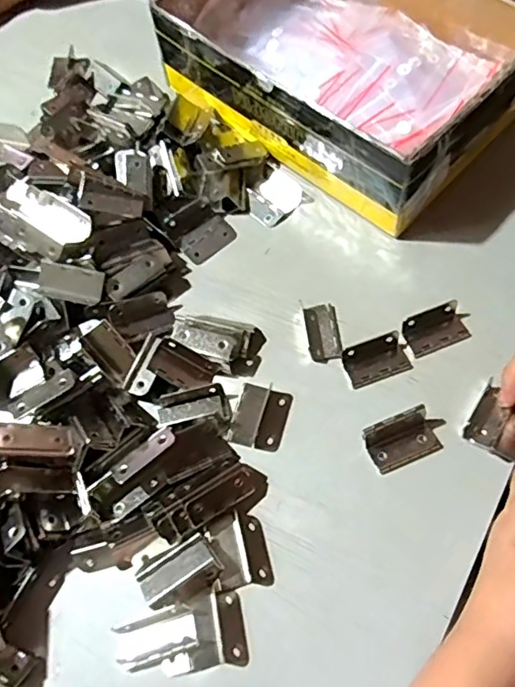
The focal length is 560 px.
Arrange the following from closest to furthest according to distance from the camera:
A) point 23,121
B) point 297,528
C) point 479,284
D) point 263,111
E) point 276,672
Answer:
point 276,672, point 297,528, point 479,284, point 263,111, point 23,121

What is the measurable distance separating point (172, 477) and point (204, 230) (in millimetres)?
190

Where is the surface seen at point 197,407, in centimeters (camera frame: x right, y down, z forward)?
(-3.8, 4.2, 36.2)

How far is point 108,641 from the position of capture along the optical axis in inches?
11.97

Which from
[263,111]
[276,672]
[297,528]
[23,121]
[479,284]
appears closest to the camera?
[276,672]

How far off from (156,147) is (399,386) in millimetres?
256

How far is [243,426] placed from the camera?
35.6 cm

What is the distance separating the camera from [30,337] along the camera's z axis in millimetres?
368

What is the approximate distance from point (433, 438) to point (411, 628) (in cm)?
10.8

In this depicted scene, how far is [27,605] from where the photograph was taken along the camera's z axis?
12.47 inches

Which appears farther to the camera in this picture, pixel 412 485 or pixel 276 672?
pixel 412 485

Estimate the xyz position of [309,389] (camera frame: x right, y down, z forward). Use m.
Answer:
(0.034, 0.030, 0.363)

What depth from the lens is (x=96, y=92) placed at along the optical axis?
51.1cm

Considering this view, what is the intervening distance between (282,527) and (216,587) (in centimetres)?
4.9

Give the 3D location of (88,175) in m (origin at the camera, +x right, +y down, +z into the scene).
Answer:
(-0.116, -0.116, 0.407)

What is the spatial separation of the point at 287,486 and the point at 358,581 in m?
0.068

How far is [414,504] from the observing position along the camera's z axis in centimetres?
31.9

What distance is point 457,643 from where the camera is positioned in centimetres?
24.7

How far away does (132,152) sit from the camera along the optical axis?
431 mm

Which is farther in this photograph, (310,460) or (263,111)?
(263,111)

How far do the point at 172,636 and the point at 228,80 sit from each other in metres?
0.373

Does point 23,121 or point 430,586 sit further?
point 23,121

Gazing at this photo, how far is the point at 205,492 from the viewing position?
31.8cm
